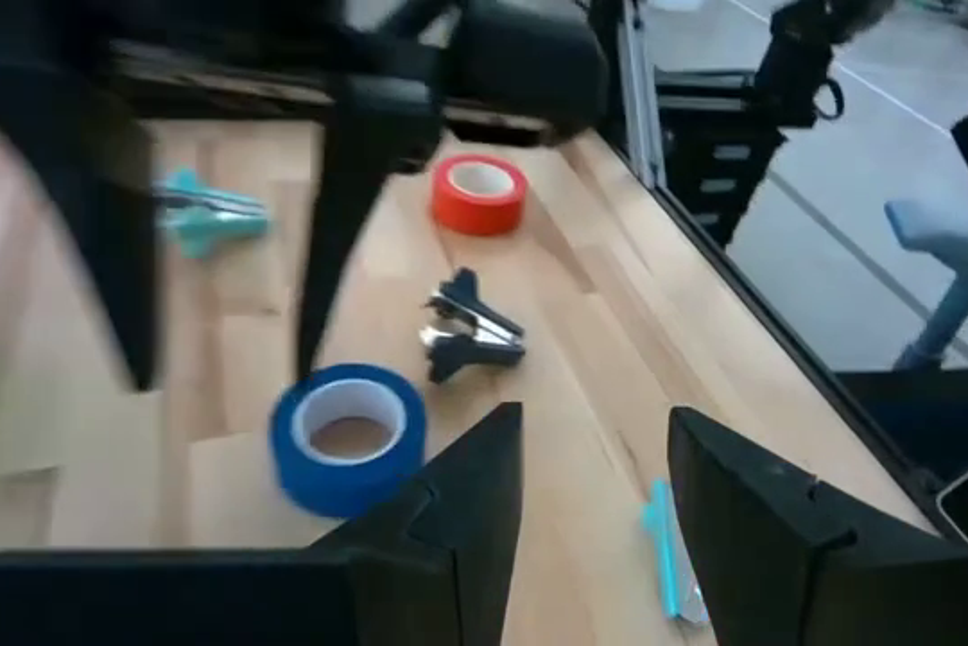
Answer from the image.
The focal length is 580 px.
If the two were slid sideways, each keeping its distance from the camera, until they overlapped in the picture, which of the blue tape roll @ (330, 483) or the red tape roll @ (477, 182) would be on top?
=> the blue tape roll
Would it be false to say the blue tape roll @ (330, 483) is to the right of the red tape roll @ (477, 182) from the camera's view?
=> yes
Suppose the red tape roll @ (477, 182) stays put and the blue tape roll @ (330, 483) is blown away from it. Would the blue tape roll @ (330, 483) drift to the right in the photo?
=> no
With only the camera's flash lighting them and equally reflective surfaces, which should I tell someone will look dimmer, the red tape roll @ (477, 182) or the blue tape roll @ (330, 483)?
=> the red tape roll
